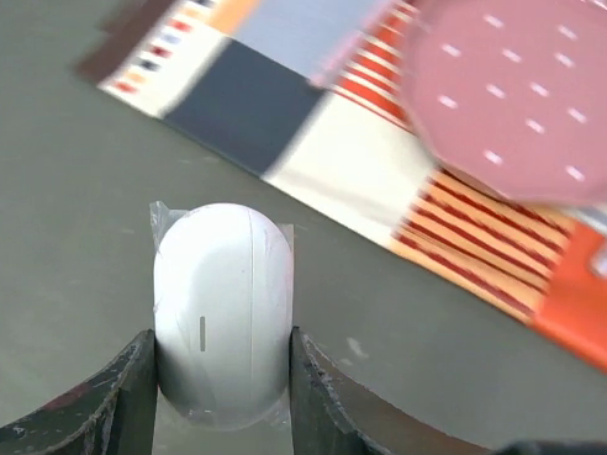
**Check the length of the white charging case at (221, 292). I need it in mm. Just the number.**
63

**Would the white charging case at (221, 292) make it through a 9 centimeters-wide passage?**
yes

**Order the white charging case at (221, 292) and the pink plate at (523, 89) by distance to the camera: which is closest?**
white charging case

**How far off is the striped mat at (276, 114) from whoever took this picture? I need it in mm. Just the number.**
346

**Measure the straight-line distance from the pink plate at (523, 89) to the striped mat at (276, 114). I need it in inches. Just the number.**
6.7

